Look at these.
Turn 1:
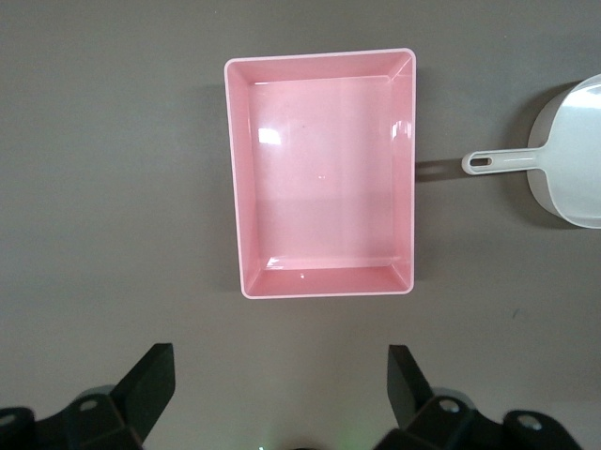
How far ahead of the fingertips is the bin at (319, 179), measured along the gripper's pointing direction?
About 422 mm
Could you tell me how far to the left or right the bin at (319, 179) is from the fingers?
35 mm right
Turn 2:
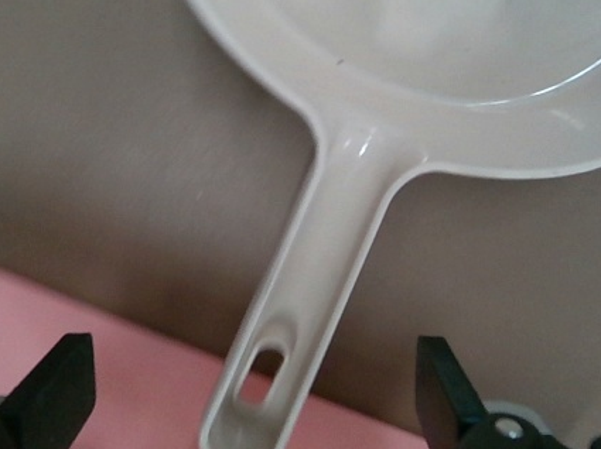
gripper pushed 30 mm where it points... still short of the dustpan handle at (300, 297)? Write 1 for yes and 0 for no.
0
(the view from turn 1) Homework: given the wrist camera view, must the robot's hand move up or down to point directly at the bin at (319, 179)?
Up
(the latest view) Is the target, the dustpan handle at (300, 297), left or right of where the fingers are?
Right
